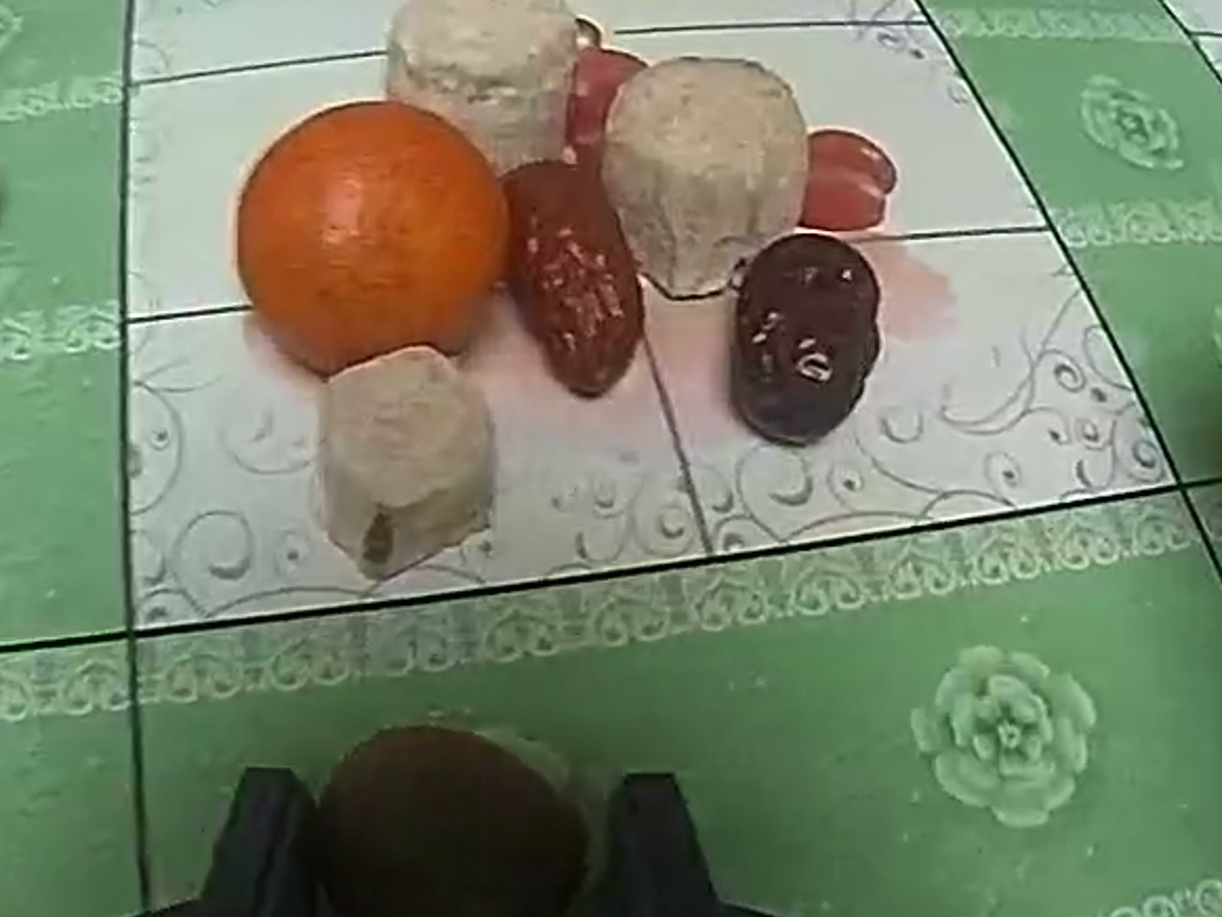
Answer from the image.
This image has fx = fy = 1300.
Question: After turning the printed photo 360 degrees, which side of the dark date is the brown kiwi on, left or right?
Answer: Left

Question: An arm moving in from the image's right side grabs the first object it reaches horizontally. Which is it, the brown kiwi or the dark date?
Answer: The dark date

